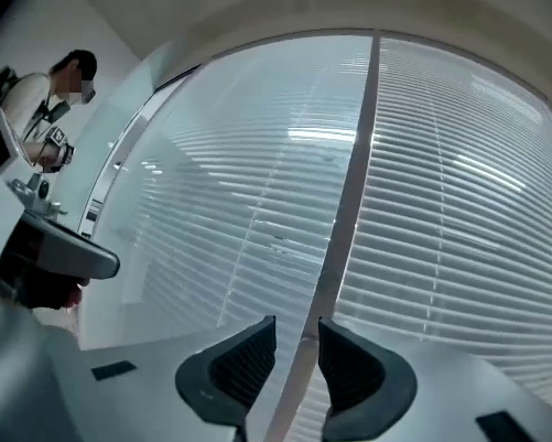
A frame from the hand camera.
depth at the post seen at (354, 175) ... 28 centimeters
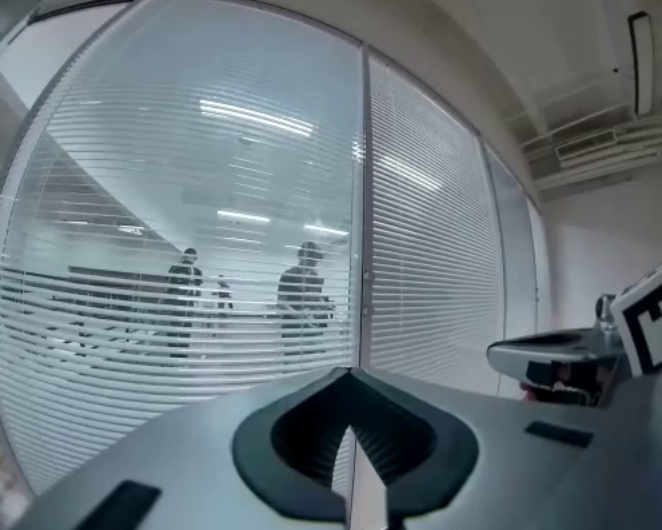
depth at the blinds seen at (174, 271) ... 37 centimeters
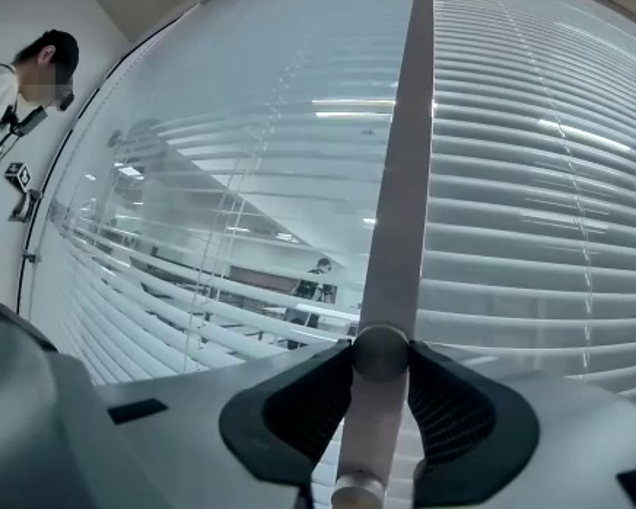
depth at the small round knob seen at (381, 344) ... 11 centimeters
